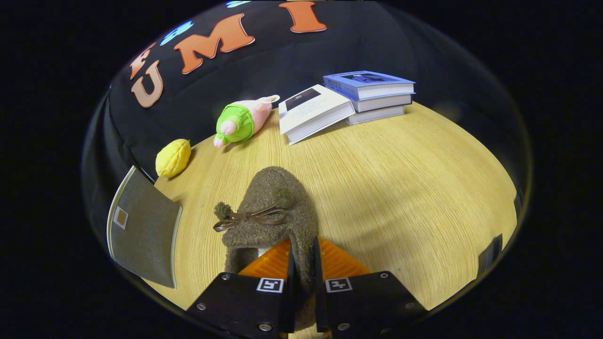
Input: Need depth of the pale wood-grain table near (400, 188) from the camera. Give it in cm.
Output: 18.3 centimetres
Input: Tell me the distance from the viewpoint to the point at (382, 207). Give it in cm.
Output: 17.2 centimetres
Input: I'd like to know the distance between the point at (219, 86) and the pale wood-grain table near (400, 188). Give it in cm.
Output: 71.7 centimetres
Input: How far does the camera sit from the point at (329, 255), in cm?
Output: 10.7 centimetres
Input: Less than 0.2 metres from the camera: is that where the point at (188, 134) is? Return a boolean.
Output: false
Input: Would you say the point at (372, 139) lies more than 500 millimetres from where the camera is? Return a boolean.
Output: false
